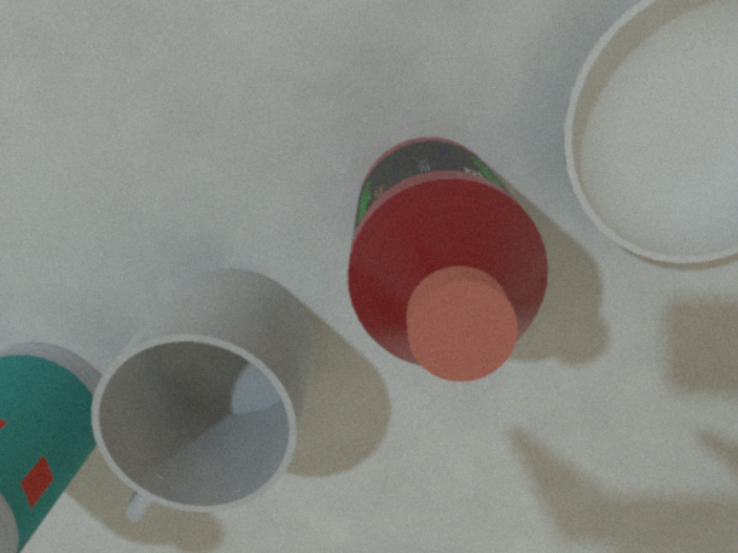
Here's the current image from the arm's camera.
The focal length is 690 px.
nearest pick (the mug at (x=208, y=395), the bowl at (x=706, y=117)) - the bowl
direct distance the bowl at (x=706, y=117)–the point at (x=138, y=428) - 12 inches
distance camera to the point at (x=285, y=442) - 12 inches
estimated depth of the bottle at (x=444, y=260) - 8 inches
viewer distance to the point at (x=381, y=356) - 14 inches
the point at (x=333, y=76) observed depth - 12 inches
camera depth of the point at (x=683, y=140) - 12 inches
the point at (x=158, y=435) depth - 13 inches
